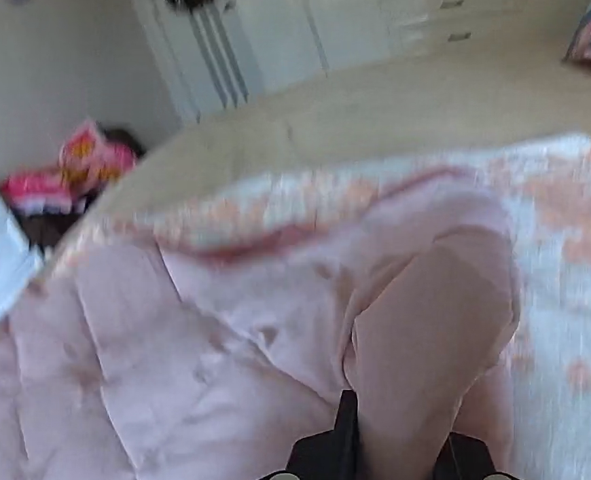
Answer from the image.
the point at (329, 52) range from camera (cm): 236
lens-to-point at (172, 11) distance (cm): 290
point-to-point distance the point at (244, 87)–the point at (212, 102) (cm): 32
the point at (244, 87) observed depth (cm): 315
further back: the point at (210, 224) or the point at (250, 62): point at (250, 62)
measured depth of the point at (212, 102) (cm): 331
